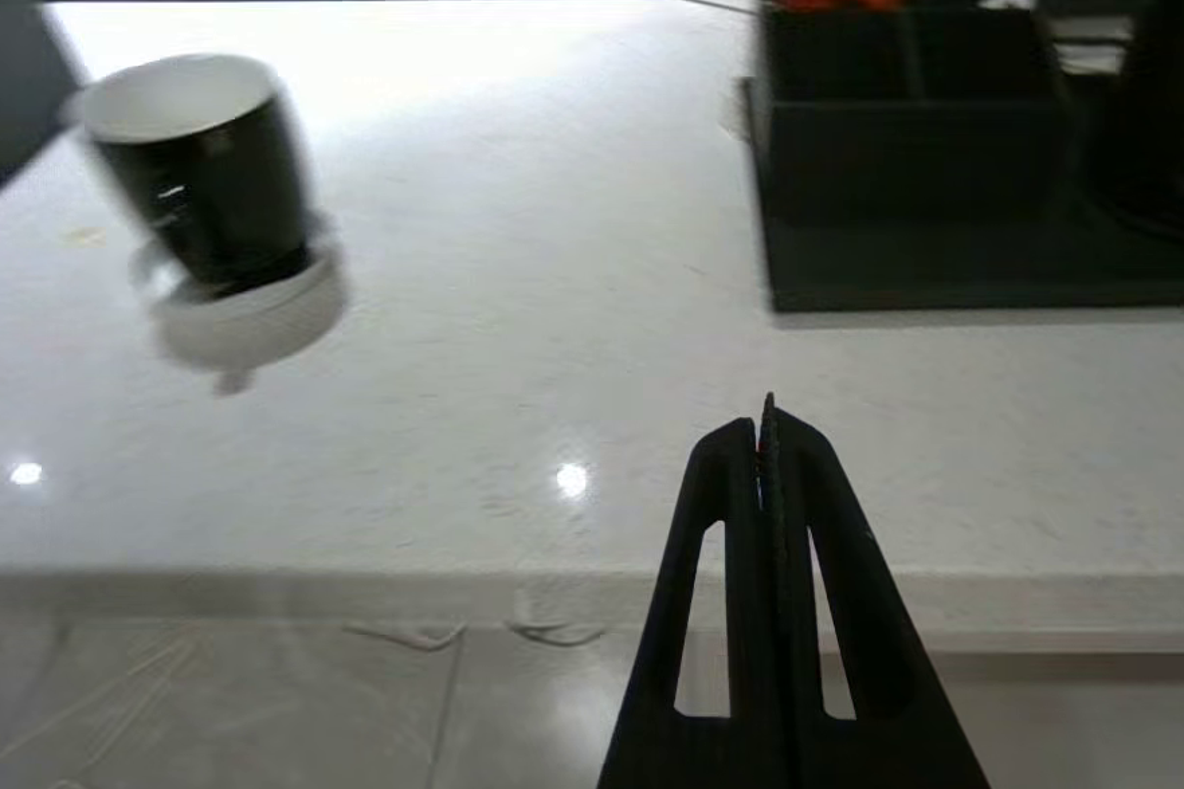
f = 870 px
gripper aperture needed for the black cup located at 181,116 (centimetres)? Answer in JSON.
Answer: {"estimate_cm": 7.5}
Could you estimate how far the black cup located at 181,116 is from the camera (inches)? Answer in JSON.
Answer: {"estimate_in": 15.1}
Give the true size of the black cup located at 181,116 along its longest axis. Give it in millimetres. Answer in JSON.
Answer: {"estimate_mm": 114}
